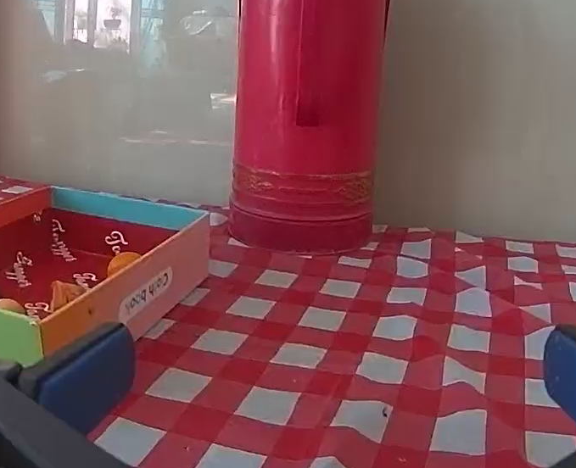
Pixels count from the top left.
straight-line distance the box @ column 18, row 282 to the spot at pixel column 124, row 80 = 38.7 centimeters
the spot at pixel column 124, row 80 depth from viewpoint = 79.2 centimeters
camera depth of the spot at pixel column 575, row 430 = 32.8 centimeters
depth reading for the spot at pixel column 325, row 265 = 58.6 centimeters
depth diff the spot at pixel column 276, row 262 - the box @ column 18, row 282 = 9.9 centimeters
